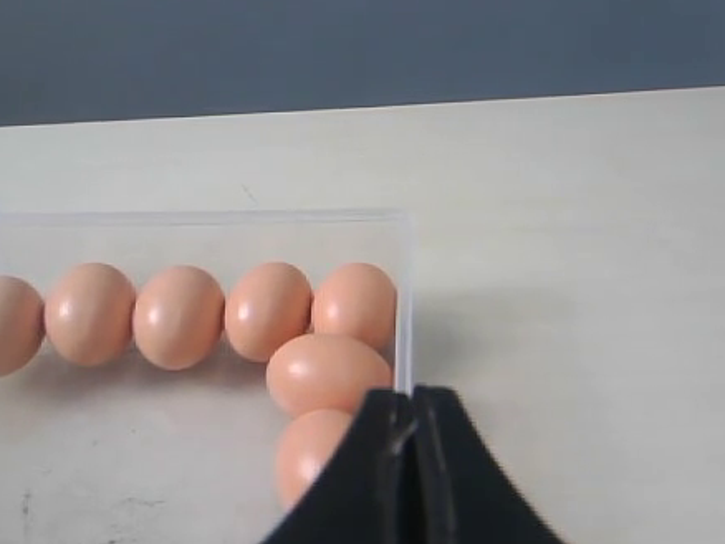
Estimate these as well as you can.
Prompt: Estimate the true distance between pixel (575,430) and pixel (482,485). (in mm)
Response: 260 millimetres.

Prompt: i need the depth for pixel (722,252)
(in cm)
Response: 43.0 centimetres.

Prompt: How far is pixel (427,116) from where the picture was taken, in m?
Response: 0.599 metres.

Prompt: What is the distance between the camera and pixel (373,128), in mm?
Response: 590 millimetres.

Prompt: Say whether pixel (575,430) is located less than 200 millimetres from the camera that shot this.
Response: No.

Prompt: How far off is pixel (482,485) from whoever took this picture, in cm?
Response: 8.9 centimetres.

